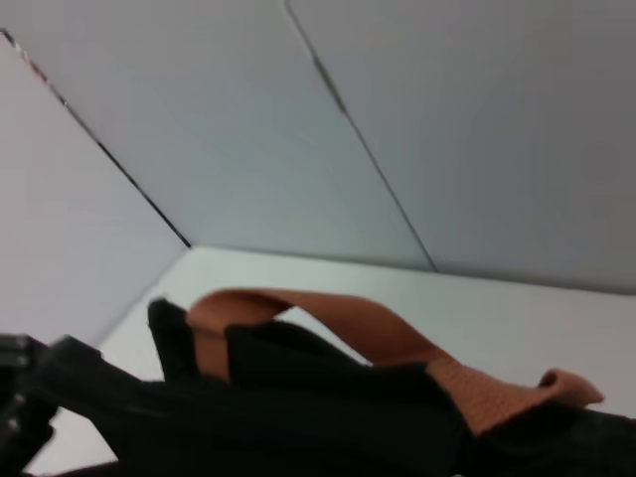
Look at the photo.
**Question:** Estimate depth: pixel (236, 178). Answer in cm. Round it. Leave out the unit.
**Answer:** 61

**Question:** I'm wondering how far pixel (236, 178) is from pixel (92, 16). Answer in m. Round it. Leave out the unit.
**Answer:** 0.19

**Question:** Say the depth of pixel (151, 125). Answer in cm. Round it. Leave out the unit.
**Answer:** 64

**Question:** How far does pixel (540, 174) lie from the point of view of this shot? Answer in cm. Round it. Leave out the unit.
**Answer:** 39

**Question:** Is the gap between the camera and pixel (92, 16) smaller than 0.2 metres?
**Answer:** no

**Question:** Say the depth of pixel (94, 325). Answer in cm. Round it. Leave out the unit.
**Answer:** 77

